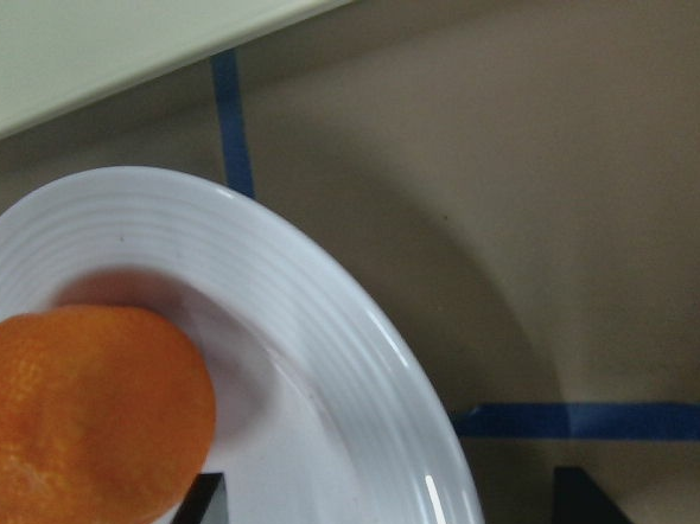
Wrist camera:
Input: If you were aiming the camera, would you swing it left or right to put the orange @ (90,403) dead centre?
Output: left
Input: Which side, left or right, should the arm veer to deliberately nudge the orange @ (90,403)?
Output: left
